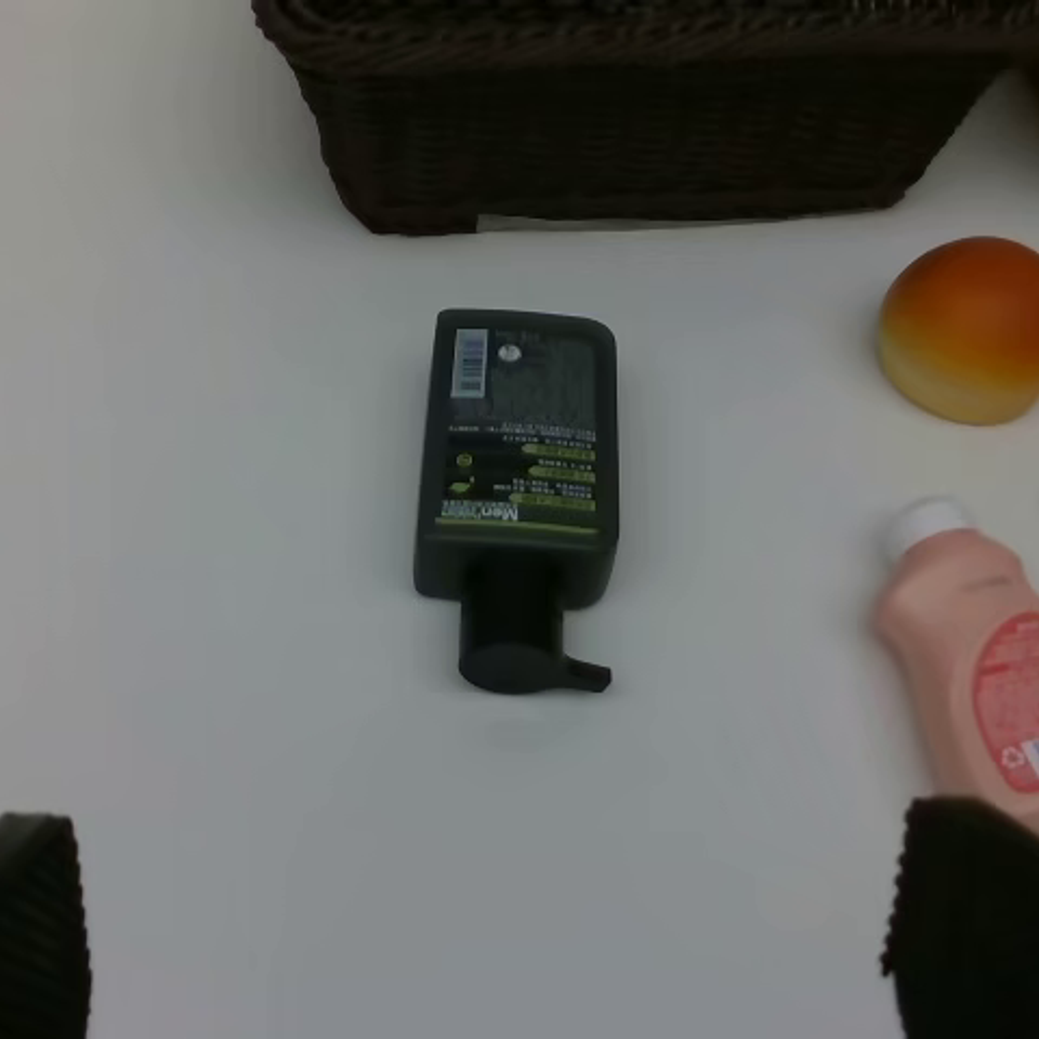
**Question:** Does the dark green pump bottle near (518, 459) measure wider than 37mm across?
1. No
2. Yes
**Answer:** 2. Yes

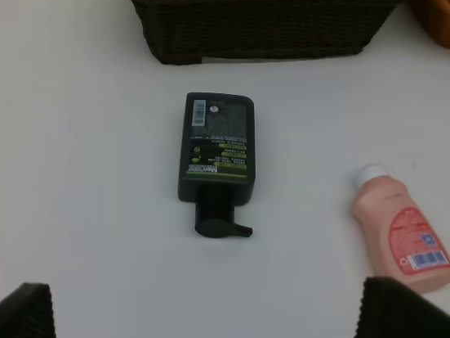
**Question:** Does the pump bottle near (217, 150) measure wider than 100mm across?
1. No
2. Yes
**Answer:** 1. No

